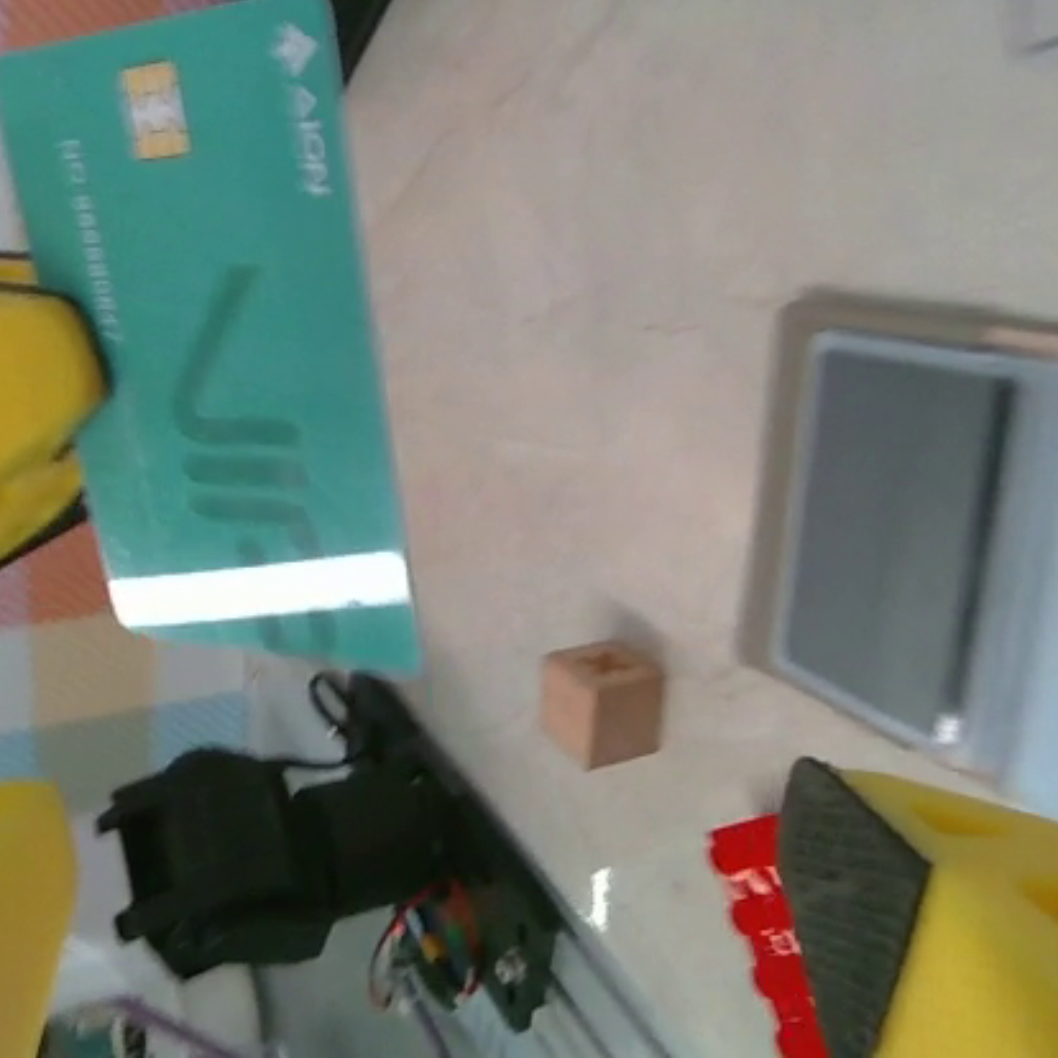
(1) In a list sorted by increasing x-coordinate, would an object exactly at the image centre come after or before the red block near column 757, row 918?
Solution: Before.
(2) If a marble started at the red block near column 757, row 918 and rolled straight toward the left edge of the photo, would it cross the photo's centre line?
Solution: Yes.
